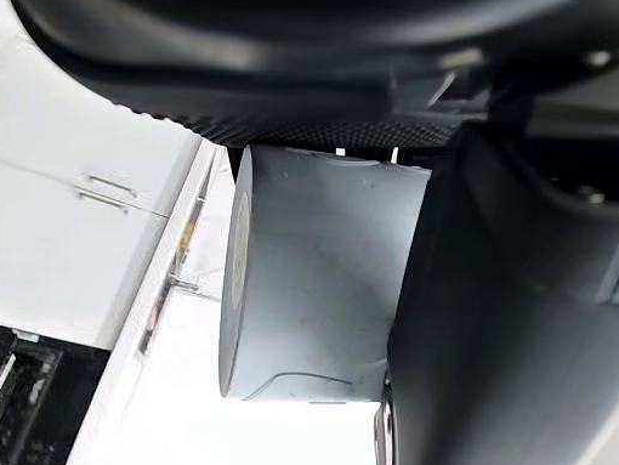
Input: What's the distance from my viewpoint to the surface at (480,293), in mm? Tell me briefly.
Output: The surface at (480,293) sits 47 millimeters from the camera.
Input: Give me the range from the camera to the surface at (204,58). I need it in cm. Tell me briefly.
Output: From the viewpoint of this photo, the surface at (204,58) is 4.9 centimeters away.
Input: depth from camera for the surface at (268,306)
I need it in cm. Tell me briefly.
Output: In this image, the depth of the surface at (268,306) is roughly 7.7 centimeters.
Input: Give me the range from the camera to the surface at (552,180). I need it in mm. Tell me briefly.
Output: The range from the camera to the surface at (552,180) is 41 millimeters.
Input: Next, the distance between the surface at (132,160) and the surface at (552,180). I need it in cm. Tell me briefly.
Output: Going straight from the surface at (132,160) to the surface at (552,180) covers 125.0 centimeters.
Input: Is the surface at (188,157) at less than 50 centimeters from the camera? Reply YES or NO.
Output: NO
